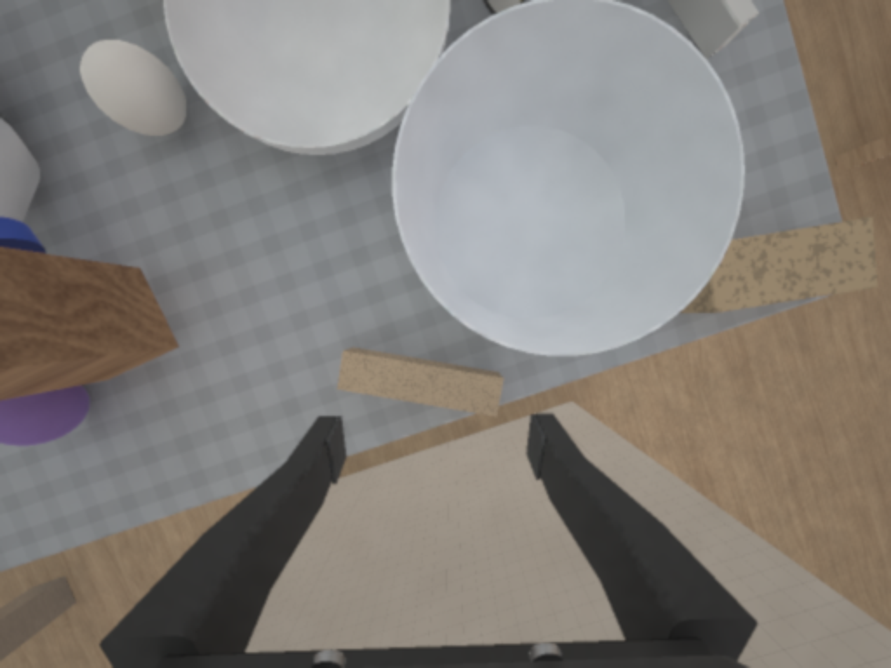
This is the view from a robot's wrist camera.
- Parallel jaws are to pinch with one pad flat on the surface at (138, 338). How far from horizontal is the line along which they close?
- 0 degrees
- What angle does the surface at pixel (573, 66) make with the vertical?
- 12 degrees
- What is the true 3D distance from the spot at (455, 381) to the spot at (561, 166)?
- 5.4 inches
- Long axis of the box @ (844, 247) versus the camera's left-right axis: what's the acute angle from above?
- 9 degrees
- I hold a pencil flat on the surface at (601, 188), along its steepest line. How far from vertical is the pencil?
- 90 degrees
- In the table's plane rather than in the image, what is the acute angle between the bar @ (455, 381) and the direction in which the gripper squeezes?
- 10 degrees
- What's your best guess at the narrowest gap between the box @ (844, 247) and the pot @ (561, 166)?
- 0.8 inches
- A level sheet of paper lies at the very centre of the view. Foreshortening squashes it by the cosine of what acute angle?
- 4 degrees
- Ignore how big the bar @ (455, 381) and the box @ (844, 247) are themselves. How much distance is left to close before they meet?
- 4.4 inches
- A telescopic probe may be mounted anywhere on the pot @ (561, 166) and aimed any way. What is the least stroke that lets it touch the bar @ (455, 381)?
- 1.0 inches
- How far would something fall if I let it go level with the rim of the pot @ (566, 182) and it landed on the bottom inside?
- 2.3 inches
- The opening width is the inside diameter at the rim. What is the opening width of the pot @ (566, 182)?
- 5.3 inches
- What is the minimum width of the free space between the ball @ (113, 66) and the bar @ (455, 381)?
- 6.0 inches
